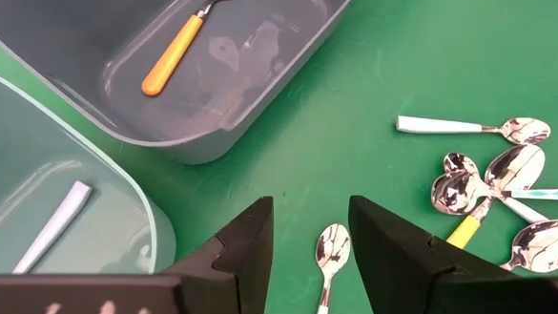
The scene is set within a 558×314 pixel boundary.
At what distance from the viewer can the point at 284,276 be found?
26.7 centimetres

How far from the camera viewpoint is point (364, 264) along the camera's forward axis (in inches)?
3.57

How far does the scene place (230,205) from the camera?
28.1 centimetres

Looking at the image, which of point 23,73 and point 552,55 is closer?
point 23,73

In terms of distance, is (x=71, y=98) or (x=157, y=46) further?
(x=157, y=46)

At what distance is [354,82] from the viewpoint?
12.70 inches

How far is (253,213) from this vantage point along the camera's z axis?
3.53 inches

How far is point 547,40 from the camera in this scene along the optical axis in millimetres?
355

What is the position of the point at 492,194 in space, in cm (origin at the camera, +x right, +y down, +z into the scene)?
(20.3, 3.5, 28.9)

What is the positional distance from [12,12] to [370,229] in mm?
262

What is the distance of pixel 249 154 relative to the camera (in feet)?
0.969

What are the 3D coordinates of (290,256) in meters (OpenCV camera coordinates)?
(0.010, 0.087, 0.272)

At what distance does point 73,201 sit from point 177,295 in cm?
27.9

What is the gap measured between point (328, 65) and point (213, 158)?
0.518ft

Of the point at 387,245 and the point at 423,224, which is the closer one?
the point at 387,245

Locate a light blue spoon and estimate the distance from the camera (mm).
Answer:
[326,262], 268 mm

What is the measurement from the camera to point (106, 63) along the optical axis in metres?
0.296

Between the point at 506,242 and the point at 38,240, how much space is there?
16.21 inches
